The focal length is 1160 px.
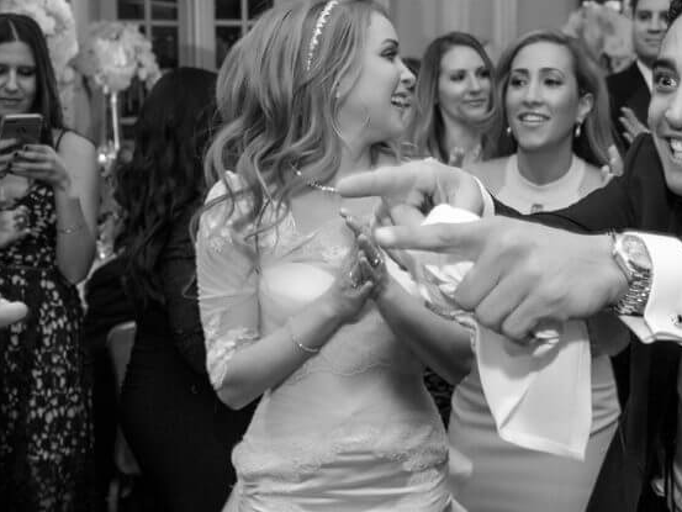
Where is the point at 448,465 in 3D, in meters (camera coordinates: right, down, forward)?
(0.20, 0.39, 2.16)

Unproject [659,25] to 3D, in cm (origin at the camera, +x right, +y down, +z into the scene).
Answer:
(116, -84, 424)

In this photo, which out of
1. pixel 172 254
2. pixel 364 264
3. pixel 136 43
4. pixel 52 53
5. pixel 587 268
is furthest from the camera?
pixel 136 43

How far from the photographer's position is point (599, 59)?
18.2 ft

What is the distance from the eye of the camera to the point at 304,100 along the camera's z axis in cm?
209

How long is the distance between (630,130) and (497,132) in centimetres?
44

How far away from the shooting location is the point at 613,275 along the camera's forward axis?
1.11 meters

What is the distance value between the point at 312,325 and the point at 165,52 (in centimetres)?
774

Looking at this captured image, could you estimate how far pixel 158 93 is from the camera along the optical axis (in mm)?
2934

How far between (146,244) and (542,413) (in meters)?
1.72

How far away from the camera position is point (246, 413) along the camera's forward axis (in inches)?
113

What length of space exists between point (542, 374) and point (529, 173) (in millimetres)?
2249

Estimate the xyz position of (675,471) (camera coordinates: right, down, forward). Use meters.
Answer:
(0.50, 0.32, 1.72)

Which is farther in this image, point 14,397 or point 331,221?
point 14,397

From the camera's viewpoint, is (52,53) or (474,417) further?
(52,53)

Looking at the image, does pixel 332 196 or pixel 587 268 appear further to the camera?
pixel 332 196

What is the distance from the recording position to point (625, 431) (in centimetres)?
170

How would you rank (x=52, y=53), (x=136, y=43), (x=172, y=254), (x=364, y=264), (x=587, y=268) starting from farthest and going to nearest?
(x=136, y=43) > (x=52, y=53) > (x=172, y=254) > (x=364, y=264) > (x=587, y=268)

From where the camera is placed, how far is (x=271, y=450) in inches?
80.4

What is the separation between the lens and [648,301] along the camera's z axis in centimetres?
114

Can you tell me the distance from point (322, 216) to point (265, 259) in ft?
0.42

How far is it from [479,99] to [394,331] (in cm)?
192

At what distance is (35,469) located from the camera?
298 centimetres
